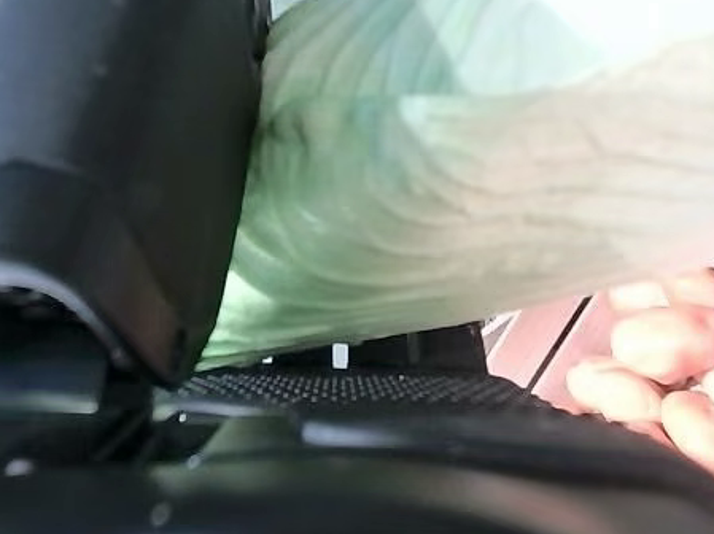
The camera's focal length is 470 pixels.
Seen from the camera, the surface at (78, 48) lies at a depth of 52 millimeters.
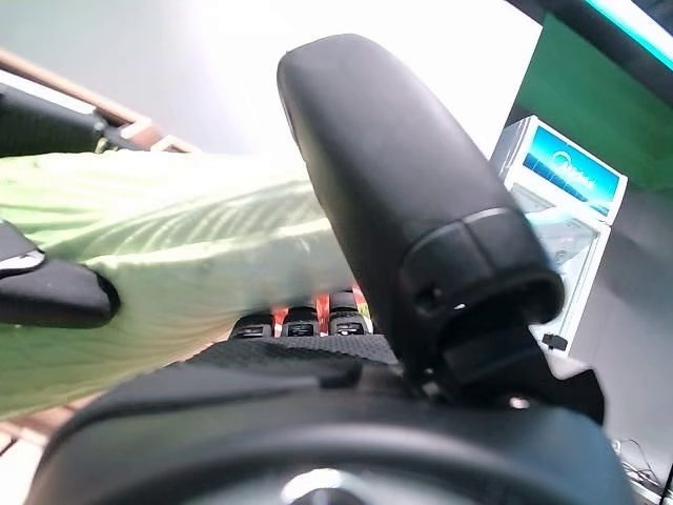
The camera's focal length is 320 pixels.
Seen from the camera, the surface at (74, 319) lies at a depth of 127 millimeters.
